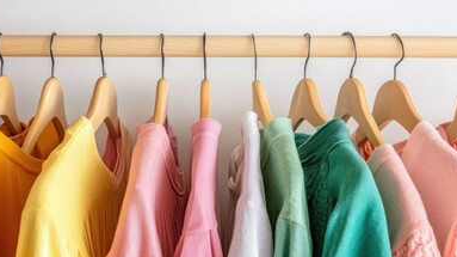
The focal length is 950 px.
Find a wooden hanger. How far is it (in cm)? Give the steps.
Position in the image: (48, 109)
Edges: (31, 152), (55, 34)
Size in pixels = sqrt((55 - 31)^2 + (152 - 34)^2) = 120 px
Actual size ≈ 20.0 cm
Distance from the camera = focal length * actual size / size in pixels = 950 * 20.0 / 120 = 158.3 cm
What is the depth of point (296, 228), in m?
1.33
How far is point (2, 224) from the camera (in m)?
1.49
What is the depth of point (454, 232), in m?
1.34
